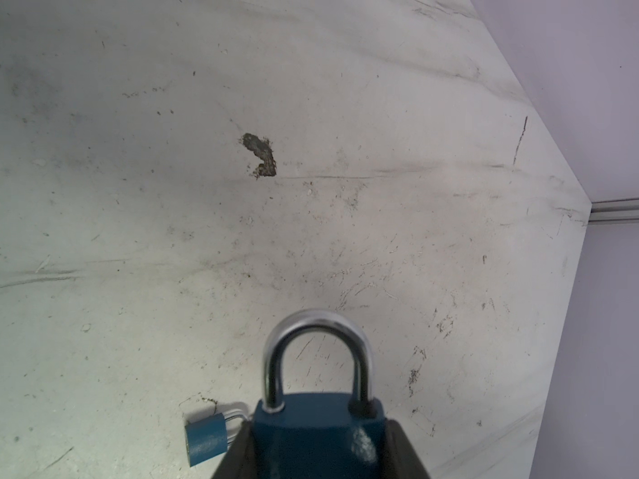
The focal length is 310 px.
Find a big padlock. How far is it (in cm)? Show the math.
Location: (318, 434)
Endpoints: (253, 417), (384, 424)
Apparent size = sqrt((384 - 253)^2 + (424 - 417)^2) = 131 px
True size ≈ 3.7 cm
Depth = focal length * true size / apparent size = 310 * 3.7 / 131 = 8.8 cm
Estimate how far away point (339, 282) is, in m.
0.263
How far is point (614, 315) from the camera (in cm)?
52.5
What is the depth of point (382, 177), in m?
0.282
